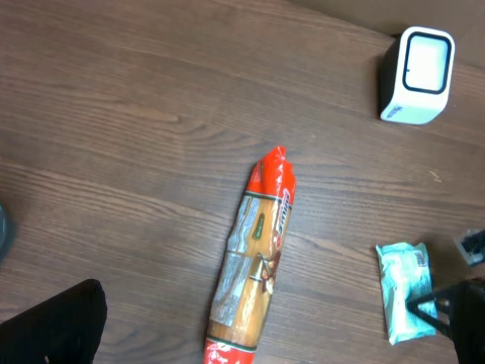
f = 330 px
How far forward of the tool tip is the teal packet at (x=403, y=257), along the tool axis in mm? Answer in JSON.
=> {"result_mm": 298}
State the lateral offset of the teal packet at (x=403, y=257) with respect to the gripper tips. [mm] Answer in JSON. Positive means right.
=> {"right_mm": 183}
